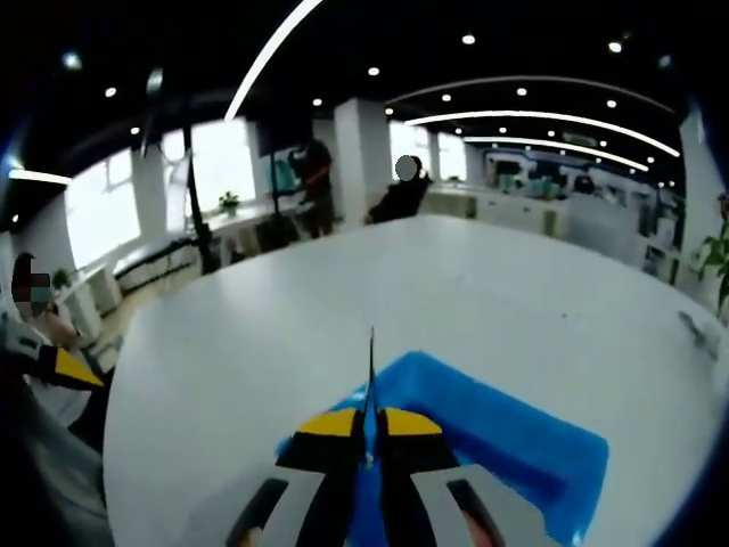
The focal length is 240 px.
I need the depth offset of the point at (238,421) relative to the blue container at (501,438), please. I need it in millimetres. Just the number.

46

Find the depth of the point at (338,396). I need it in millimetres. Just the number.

207

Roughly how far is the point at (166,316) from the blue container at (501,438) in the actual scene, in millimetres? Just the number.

548

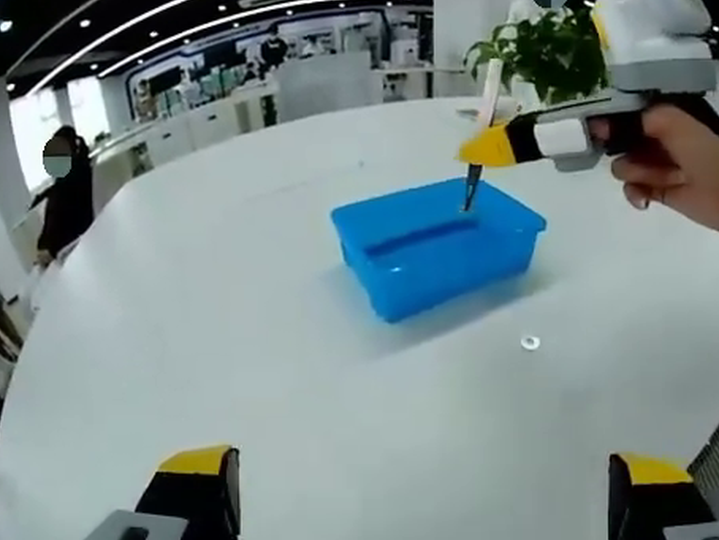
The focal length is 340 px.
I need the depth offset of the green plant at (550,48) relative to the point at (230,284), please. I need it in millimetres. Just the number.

111

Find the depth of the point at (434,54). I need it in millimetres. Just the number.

3086

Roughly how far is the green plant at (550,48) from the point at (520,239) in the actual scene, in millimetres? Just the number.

495

